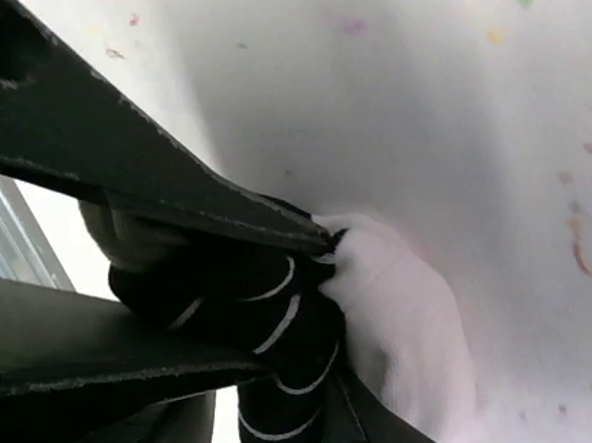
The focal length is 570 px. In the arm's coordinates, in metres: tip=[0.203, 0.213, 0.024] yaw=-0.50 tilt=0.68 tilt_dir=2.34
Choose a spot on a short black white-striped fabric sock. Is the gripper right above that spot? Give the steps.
Short black white-striped fabric sock: at (241, 295)
Going straight down, the gripper lands at: (311, 332)
Error right in the image ≈ 0.007 m (measured parallel to the ground, though from here the point appears left of the landing spot)
Error up in the image ≈ 0.038 m
Image right, in the arm's axes = (cos(yaw), sin(yaw)) = (cos(-0.50), sin(-0.50)) = (0.878, -0.479)
Image up, in the arm's axes = (-sin(yaw), cos(yaw)) = (0.479, 0.878)
Move = error right · image right + error up · image up = 0.007 · (0.878, -0.479) + 0.038 · (0.479, 0.878) = (0.024, 0.030) m
Goal = tip + move = (0.203, 0.213) + (0.024, 0.030) = (0.227, 0.243) m
Length of the move = √(0.024² + 0.030²) = 0.038 m
Lined up (within 0.02 m)? 0.038 ≥ 0.02, so no
